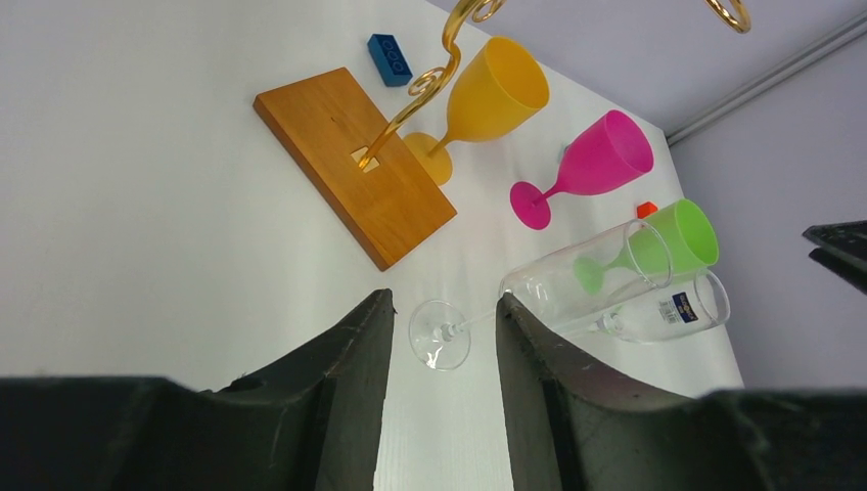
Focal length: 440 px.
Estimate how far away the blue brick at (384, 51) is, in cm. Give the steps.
Real size ≈ 7.2 cm
Opposite edges: (376, 33), (401, 85)
Apparent size = √((401 - 376)² + (85 - 33)²) = 58 px
Depth = focal length × real size / apparent size = 440 × 7.2 / 58 = 54.6 cm
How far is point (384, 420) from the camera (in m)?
0.394
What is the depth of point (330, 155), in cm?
44.6
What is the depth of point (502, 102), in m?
0.406
